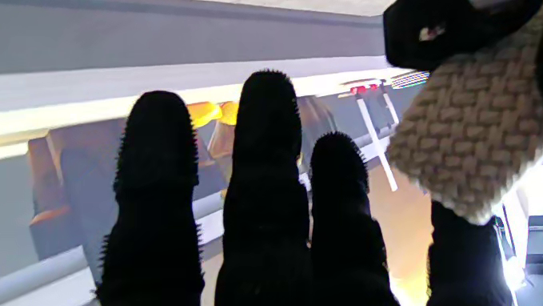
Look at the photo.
Which is nearer in depth, the spot at column 56, row 106 or the spot at column 313, row 127? the spot at column 56, row 106
The spot at column 19, row 78 — depth in centimetres? Roughly is fine. 40 centimeters
distance from the spot at column 142, row 71 to the spot at column 105, row 28 in centimetres? Roughly is fine. 6 centimeters
Depth of the spot at column 142, row 71 from the viewer in centimetres? Roughly is fine. 48 centimeters
Depth ordering question: the spot at column 361, row 77 in front of the spot at column 105, row 28 relative to the camera? no
For this image, determine the depth of the spot at column 81, row 15. In centimetres, please. Roughly is fine. 45 centimeters
